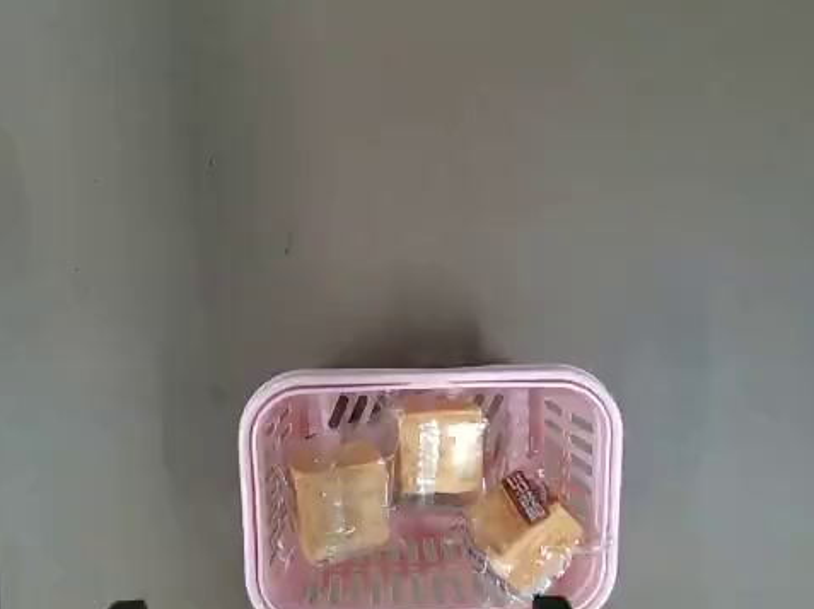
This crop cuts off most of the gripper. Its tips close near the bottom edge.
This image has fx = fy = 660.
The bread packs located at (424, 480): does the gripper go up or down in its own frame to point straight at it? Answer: Down
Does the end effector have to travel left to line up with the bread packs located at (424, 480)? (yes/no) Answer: No
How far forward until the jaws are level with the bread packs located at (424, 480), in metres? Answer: About 0.366 m
